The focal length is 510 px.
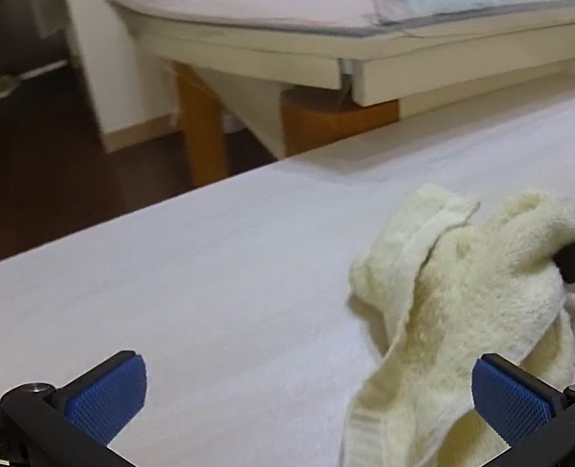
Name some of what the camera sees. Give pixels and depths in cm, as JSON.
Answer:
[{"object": "crumpled cream towel", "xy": [450, 321], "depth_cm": 20.3}]

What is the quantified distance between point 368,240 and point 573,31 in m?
0.364

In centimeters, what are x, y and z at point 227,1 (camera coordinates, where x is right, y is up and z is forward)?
(-6.5, 24.4, 50.0)

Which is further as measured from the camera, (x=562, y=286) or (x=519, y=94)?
(x=519, y=94)

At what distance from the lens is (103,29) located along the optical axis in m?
1.653

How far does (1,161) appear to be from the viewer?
202.7 cm

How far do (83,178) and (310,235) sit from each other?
5.438 ft

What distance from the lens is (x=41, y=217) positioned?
1610mm

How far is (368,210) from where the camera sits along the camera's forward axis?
342 millimetres

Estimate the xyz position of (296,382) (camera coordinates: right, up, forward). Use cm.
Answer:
(0.4, -7.1, 23.9)

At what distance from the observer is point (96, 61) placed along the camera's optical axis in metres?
1.716

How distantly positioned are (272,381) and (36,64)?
3.289 meters

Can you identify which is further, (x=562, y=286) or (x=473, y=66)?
(x=473, y=66)

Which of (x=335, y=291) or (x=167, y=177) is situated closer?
(x=335, y=291)

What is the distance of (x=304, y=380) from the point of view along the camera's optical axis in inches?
9.40

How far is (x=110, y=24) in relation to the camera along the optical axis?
5.405ft

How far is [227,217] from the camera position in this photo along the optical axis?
0.356 m

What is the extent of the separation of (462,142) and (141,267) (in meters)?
0.270
